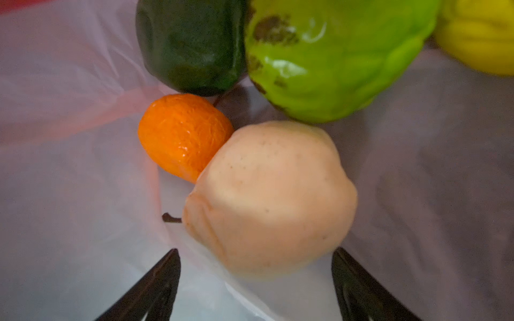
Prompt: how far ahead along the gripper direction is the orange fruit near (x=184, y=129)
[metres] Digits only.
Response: 0.032

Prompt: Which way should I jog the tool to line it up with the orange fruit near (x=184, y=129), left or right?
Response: left

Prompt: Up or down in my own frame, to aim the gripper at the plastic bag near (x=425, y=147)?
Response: up

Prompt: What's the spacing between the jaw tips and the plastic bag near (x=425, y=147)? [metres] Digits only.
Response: 0.104

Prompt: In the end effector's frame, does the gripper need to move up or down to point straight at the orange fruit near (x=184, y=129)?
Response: up

